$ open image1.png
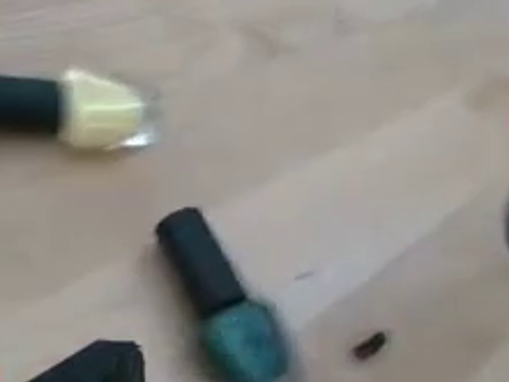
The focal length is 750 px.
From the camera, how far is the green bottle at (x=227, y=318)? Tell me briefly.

Around 198 millimeters.

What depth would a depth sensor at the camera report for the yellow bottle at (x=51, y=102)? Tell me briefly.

I'd say 217 millimeters.

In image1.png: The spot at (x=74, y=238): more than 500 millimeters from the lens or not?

No

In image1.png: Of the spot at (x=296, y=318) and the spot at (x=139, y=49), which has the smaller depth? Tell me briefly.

The spot at (x=296, y=318) is closer.

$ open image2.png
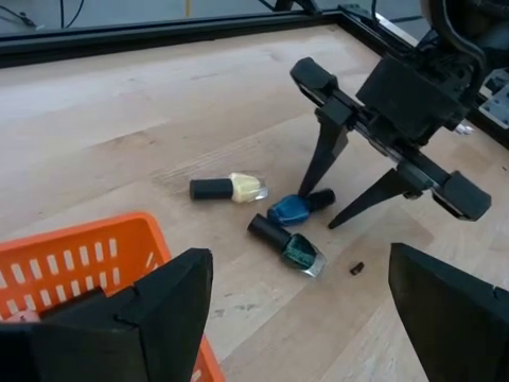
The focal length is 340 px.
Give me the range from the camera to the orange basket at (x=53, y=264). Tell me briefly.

Close to 170 millimeters.

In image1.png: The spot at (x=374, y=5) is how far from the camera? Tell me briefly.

I'd say 369 millimeters.

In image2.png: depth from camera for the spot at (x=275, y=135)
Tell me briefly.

The spot at (x=275, y=135) sits about 350 millimeters away.

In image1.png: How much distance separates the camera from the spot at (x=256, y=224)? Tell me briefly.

About 244 millimeters from the camera.

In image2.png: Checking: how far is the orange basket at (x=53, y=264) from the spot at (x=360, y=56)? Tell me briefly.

Roughly 523 millimeters.

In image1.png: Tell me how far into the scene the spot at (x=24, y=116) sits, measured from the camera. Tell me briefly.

Its depth is about 214 millimeters.

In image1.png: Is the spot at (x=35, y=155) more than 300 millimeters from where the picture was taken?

No

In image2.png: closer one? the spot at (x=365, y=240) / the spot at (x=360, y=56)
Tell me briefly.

The spot at (x=365, y=240).

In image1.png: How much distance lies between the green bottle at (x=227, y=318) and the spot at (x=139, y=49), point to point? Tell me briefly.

~117 millimeters

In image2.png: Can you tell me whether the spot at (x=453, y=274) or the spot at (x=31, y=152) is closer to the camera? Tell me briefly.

The spot at (x=453, y=274) is nearer.

